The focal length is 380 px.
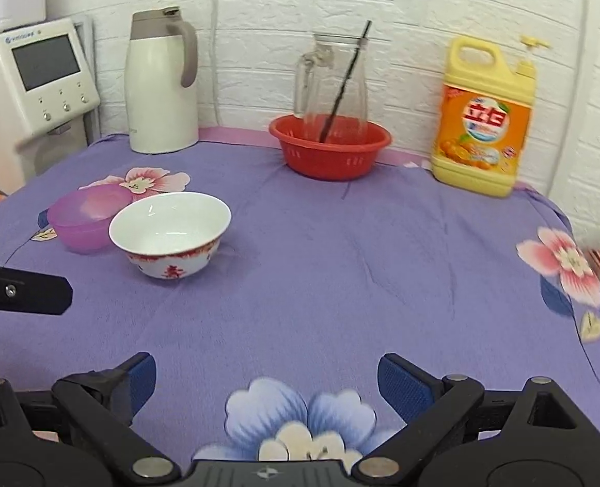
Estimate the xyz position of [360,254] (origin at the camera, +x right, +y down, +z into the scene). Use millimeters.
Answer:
(61, 11, 389)

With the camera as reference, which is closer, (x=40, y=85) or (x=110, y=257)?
(x=110, y=257)

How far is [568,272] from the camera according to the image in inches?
14.99

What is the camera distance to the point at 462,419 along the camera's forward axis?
73 millimetres

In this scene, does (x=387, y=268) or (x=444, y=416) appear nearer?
(x=444, y=416)

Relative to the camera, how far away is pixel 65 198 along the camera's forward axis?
37.7cm

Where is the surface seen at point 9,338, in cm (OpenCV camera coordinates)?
(-24.6, 7.9, 25.1)

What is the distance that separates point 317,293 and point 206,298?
96mm

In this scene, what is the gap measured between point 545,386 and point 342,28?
2.070ft

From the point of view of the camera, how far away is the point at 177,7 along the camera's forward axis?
1.663ft

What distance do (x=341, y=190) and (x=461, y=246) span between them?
0.180 metres

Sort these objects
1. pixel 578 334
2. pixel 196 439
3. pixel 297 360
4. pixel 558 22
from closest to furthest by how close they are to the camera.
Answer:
1. pixel 196 439
2. pixel 297 360
3. pixel 578 334
4. pixel 558 22

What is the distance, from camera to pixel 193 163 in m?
0.570

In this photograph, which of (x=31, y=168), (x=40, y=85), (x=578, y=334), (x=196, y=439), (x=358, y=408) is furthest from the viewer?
(x=31, y=168)

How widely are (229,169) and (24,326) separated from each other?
366 millimetres

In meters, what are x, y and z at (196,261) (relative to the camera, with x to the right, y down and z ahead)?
(-0.086, 0.015, 0.314)

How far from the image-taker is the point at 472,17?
0.505 metres

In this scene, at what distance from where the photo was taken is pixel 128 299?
0.309 metres

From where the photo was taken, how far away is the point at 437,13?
1.698 ft

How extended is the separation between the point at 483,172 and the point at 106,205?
20.34 inches

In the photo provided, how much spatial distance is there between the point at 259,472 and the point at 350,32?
0.655 meters

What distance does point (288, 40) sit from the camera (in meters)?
0.600

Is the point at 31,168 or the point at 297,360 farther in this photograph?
the point at 31,168
